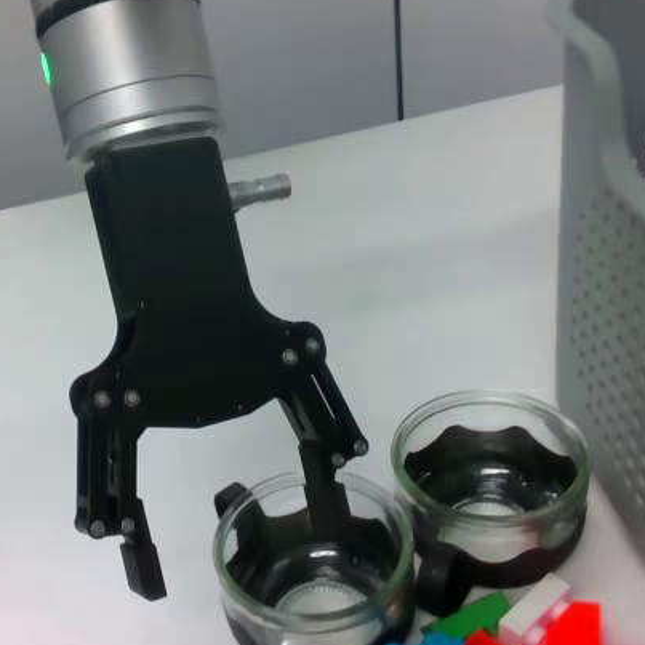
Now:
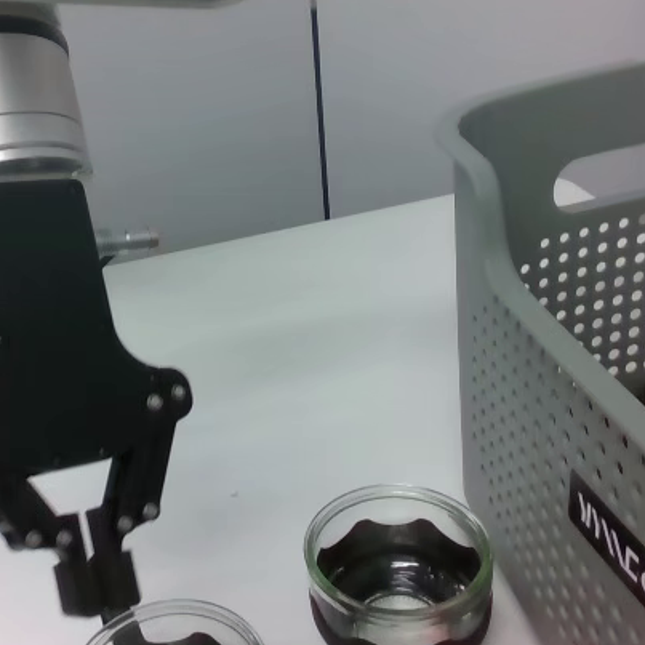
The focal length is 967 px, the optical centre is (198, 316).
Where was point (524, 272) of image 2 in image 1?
[636, 166]
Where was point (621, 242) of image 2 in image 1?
out of view
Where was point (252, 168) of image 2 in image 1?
[322, 69]
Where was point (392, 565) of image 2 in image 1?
[482, 472]
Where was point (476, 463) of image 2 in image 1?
[573, 369]
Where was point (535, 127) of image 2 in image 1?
out of view
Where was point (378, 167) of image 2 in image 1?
[455, 65]
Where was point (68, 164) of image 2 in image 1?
moved
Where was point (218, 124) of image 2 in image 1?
[288, 21]
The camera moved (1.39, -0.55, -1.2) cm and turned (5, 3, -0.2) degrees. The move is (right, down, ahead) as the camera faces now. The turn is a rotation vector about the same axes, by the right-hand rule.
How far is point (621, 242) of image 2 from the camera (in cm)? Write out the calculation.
Match in image 1: out of view, so can't triangulate
Depth ≈ 45.9 cm
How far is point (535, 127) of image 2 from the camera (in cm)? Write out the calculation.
Match in image 1: out of view, so can't triangulate
Depth ≈ 41.7 cm
